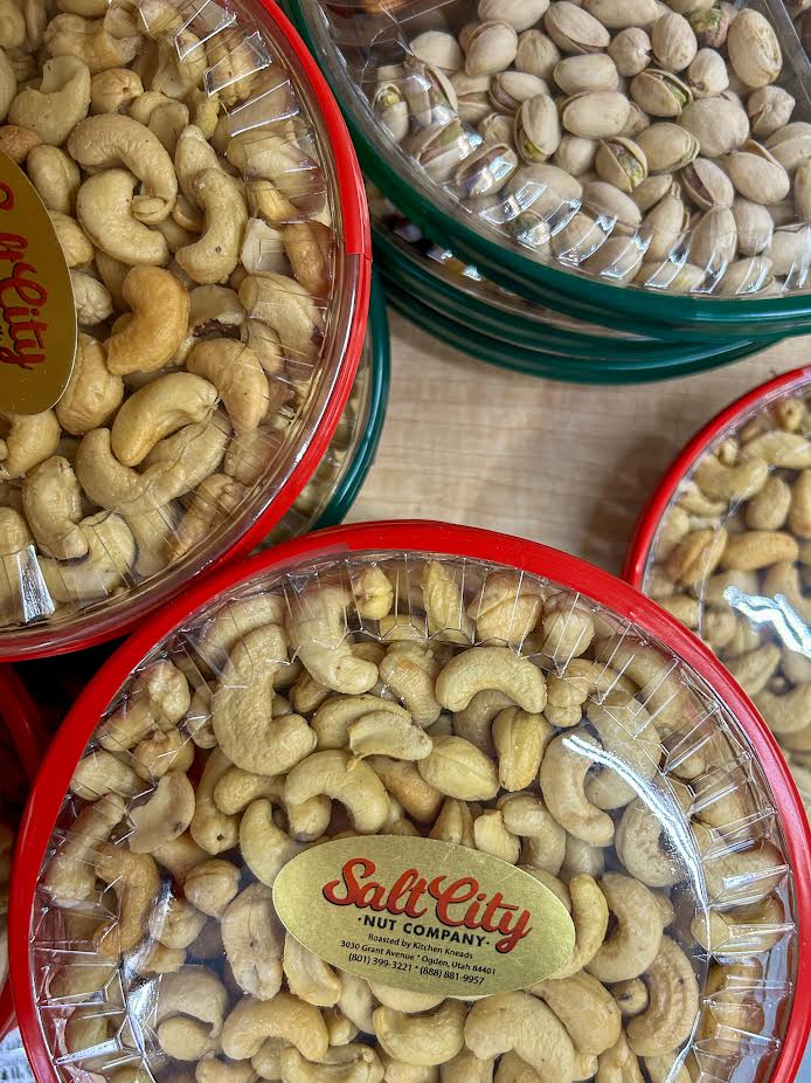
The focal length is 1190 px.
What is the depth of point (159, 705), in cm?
26.5
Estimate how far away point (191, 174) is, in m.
0.26
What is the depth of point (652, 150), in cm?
28.6
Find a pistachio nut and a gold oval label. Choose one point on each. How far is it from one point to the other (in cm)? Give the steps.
Pistachio nut: at (754, 49), depth ≈ 28.9 cm
Gold oval label: at (423, 915), depth ≈ 25.6 cm
Gap across the image ≈ 21.6 cm
Depth gap = 28.9 - 25.6 = 3.3 cm
Distance = √(gap across the image² + depth gap²) = √(21.6² + 3.3²) = 21.9 cm
